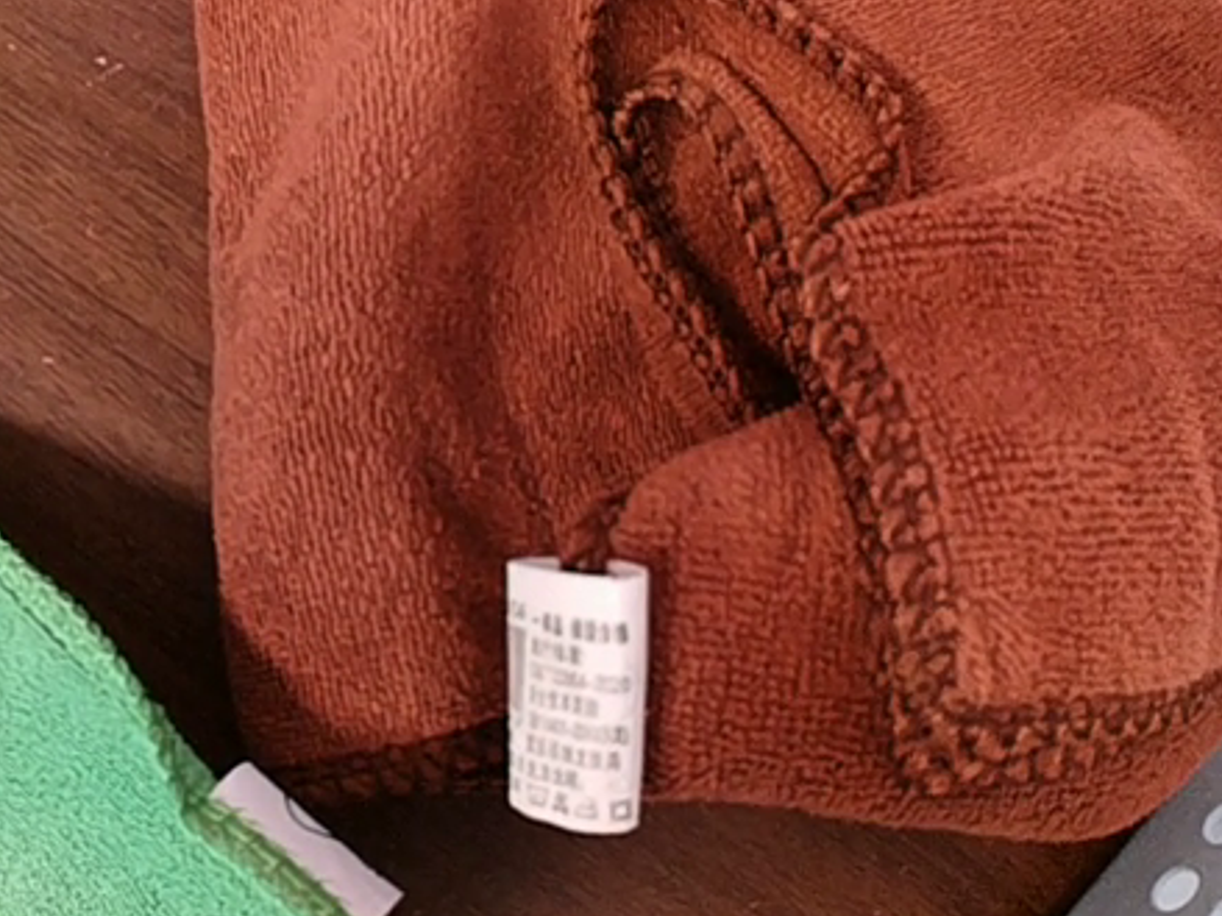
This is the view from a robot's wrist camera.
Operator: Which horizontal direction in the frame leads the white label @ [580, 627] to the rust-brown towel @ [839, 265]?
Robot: right
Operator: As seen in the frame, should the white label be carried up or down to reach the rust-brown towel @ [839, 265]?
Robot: up
